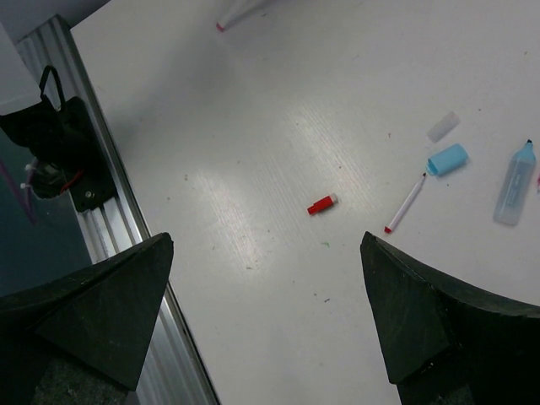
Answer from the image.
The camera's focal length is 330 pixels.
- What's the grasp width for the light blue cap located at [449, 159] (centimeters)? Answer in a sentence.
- To fit around the light blue cap located at [449, 159], the fingers should spread 3 cm.
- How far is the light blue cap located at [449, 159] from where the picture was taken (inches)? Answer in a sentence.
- Relative to the camera, the light blue cap located at [449, 159] sits at a depth of 15 in.
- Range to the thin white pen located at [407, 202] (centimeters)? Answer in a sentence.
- The estimated depth of the thin white pen located at [407, 202] from the camera is 41 cm.
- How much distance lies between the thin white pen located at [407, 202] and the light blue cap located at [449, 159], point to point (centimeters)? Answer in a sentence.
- The distance from the thin white pen located at [407, 202] to the light blue cap located at [449, 159] is 7 cm.
